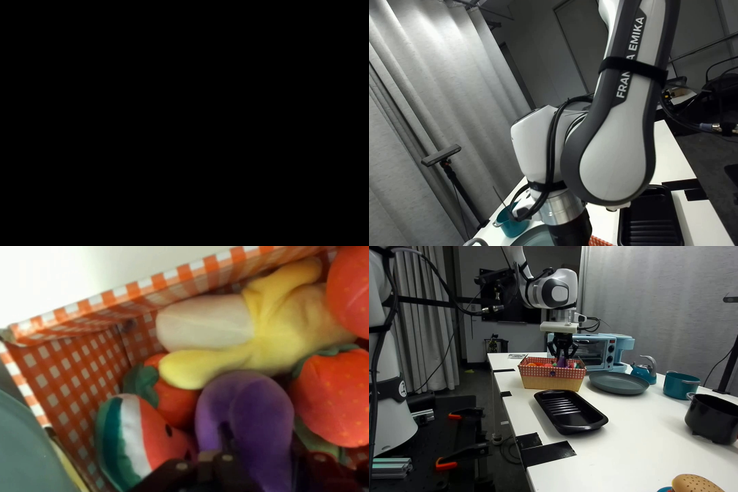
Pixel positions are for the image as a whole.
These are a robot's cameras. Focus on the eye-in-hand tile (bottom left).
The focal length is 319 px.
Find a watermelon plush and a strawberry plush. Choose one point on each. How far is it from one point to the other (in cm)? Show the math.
Watermelon plush: at (136, 437), depth ~ 17.2 cm
Strawberry plush: at (343, 398), depth ~ 18.0 cm
Offset in the image plane ~ 11.7 cm
Depth offset = 18.0 - 17.2 = 0.8 cm
Distance = sqrt(offset in the image plane**2 + depth offset**2) = sqrt(11.7**2 + 0.8**2) = 11.7 cm
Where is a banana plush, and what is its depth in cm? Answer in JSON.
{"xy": [285, 328], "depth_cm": 18.6}
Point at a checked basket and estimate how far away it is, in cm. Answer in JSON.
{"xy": [106, 300], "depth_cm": 13.1}
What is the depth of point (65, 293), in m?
0.223
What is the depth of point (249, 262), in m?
0.135
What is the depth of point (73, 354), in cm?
18.6
